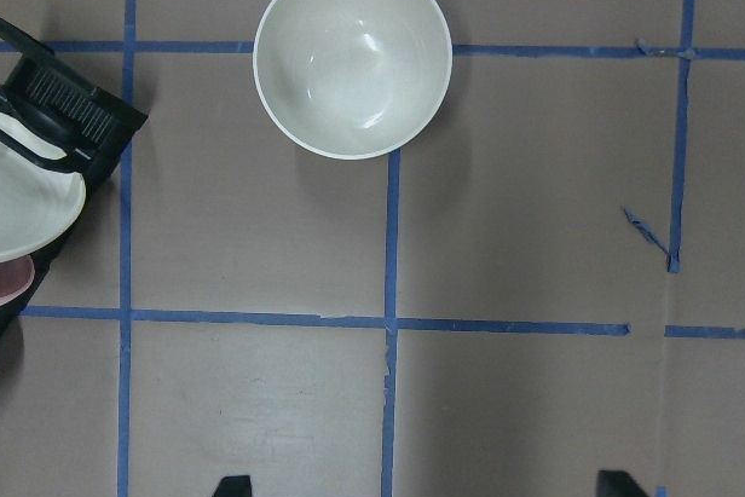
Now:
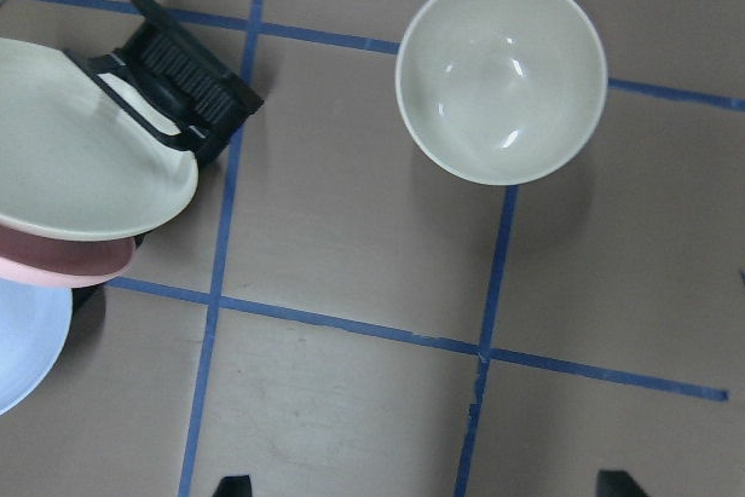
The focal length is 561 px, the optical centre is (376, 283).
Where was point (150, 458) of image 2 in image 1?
[85, 478]
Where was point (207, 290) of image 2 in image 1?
[117, 306]
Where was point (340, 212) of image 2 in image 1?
[233, 210]
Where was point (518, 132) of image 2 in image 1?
[386, 104]
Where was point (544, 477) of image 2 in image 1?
[469, 436]
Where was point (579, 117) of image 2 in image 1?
[431, 83]
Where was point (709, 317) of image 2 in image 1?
[599, 257]
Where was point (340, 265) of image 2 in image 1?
[241, 261]
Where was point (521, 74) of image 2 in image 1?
[380, 50]
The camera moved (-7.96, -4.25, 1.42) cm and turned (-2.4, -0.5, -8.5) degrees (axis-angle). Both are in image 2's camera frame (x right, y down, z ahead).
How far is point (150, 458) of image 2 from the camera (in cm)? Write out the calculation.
In image 1: (85, 478)
Lens distortion: small
Without the rotation = (85, 478) rotated by (2.4, 0.5, 8.5) degrees = (71, 408)
Parallax in x = 71 - 150 = -79 px
Pixels from centre = 71 - 376 = -305 px
Depth = (focal length * move right - pixels from centre * move ahead) / parallax = (561 * (-7.96) - (-305) * 1.42) / (-79) = (-4465.56 - (-433.1)) / (-79) = -4032.46 / (-79) = 51.0 cm
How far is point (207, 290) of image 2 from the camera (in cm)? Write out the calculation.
In image 1: (117, 306)
Lens distortion: small
Without the rotation = (117, 306) rotated by (2.4, 0.5, 8.5) degrees = (124, 244)
Parallax in x = 124 - 207 = -83 px
Pixels from centre = 124 - 376 = -252 px
Depth = (focal length * move right - pixels from centre * move ahead) / parallax = (561 * (-7.96) - (-252) * 1.42) / (-83) = (-4465.56 - (-357.84)) / (-83) = -4107.72 / (-83) = 49.5 cm
